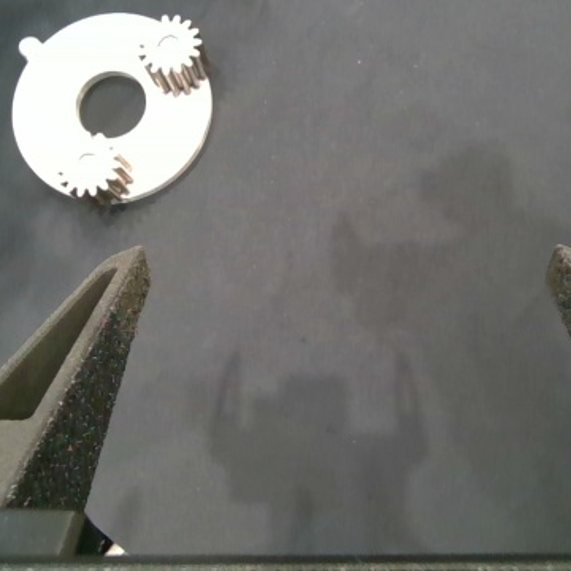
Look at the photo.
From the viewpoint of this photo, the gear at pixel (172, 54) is 335 mm away.
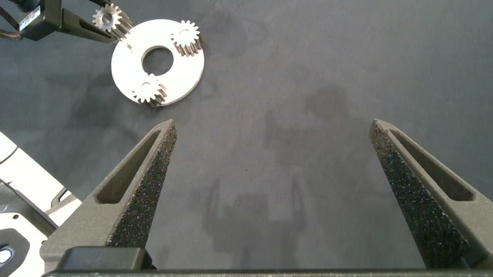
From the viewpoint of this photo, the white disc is 373 mm away.
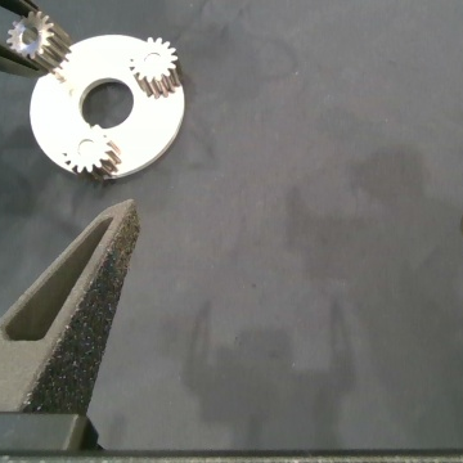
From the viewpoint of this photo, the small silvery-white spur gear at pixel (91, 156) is 349 mm away.
